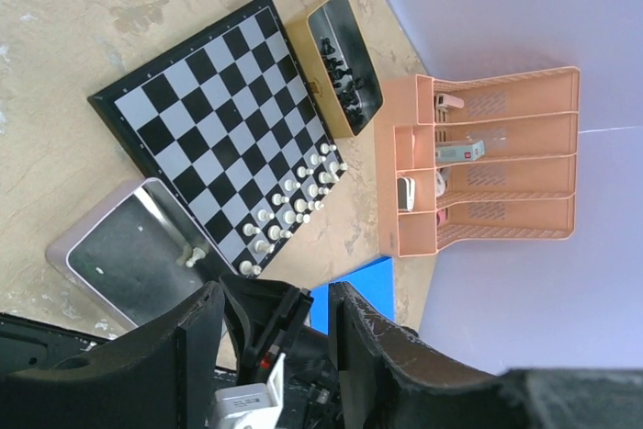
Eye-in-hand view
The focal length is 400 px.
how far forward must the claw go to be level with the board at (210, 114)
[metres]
0.321 metres

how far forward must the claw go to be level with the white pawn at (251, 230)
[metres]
0.251 metres

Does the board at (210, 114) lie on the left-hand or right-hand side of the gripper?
left

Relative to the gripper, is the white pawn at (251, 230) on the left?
yes

